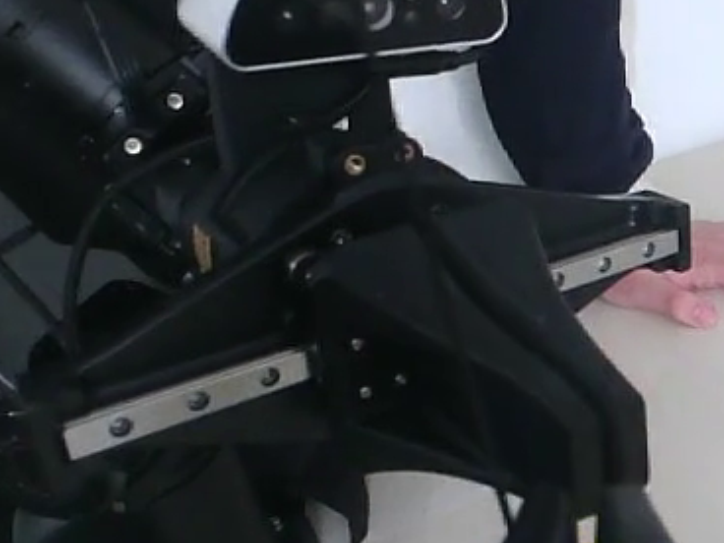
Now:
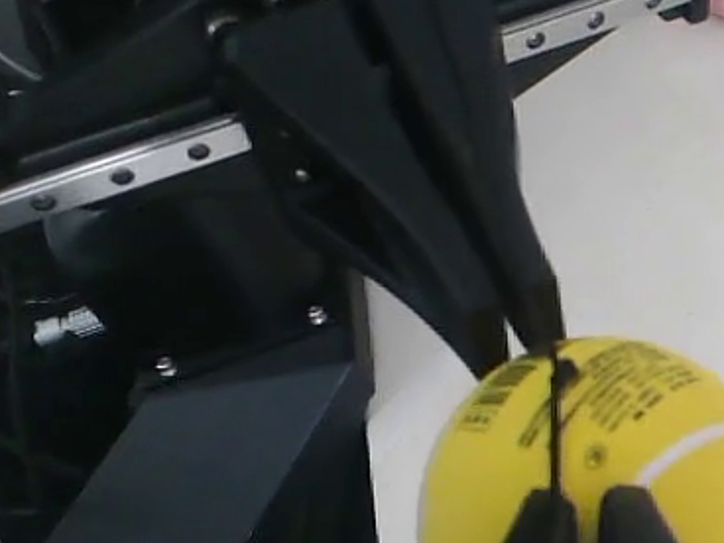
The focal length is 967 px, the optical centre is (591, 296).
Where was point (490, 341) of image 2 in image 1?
moved
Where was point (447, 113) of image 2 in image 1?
moved
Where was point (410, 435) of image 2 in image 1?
out of view
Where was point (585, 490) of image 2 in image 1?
moved
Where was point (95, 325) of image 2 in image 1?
out of view
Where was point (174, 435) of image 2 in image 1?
out of view
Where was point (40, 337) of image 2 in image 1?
out of view
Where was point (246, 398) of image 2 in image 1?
out of view
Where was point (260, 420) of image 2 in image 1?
out of view
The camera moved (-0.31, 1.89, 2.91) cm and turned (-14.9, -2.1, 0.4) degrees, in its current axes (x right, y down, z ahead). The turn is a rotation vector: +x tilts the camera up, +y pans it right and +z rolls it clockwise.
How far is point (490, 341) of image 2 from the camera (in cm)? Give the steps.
In image 1: it moved, so can't triangulate
Depth ≈ 17.1 cm
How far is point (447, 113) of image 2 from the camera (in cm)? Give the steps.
In image 1: it moved, so can't triangulate
Depth ≈ 17.6 cm
